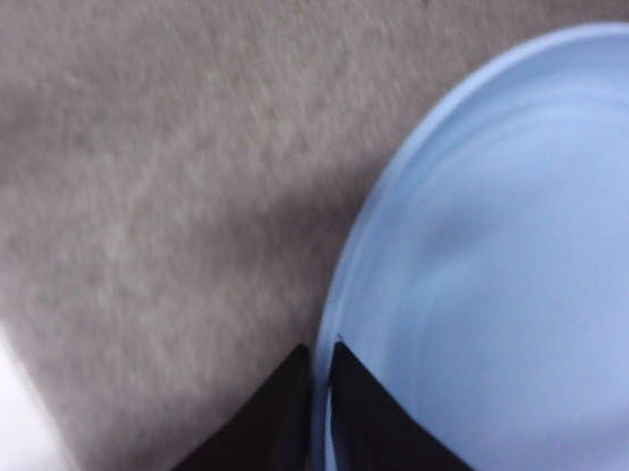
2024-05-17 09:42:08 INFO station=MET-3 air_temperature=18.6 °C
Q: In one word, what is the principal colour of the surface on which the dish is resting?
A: Grey
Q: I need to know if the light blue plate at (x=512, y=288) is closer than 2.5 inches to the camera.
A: no
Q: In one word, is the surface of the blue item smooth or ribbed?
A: Smooth
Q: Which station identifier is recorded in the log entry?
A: MET-3
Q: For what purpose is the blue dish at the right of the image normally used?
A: It is normally used for holding or serving food.
